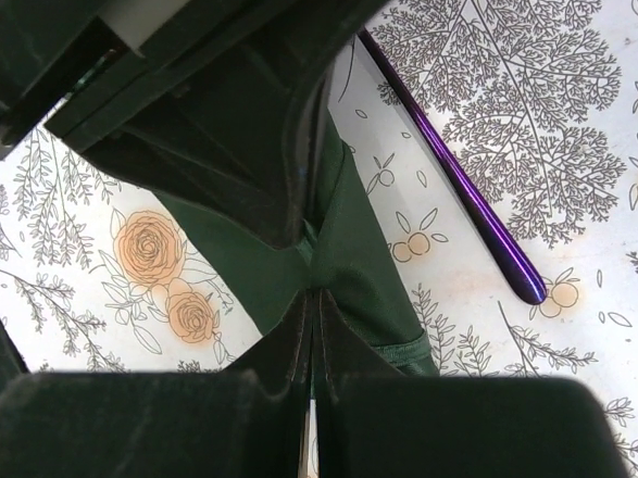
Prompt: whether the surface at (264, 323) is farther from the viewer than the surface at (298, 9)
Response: Yes.

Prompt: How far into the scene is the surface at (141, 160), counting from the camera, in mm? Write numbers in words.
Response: One hundred twenty-six millimetres.

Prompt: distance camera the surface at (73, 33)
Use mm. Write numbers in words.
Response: Sixty-eight millimetres.

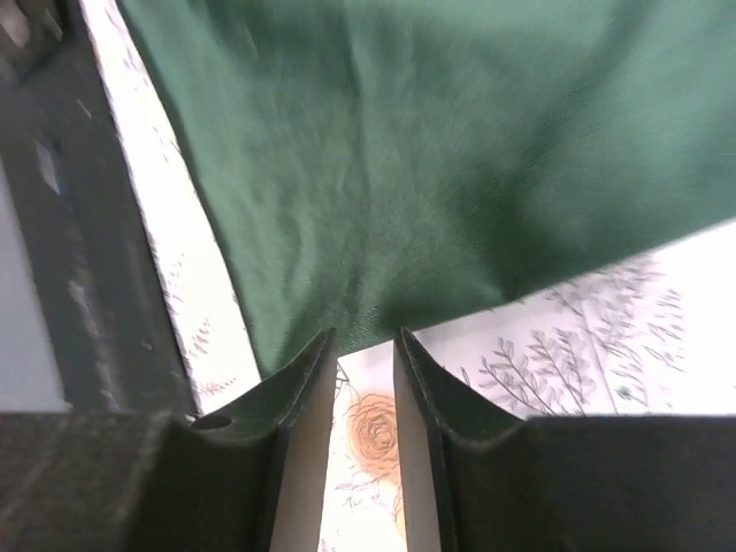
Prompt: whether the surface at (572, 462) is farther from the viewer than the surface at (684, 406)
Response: No.

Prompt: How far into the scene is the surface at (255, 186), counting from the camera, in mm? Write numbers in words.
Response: Two hundred eleven millimetres.

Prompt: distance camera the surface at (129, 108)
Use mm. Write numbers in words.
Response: Two hundred forty-six millimetres.

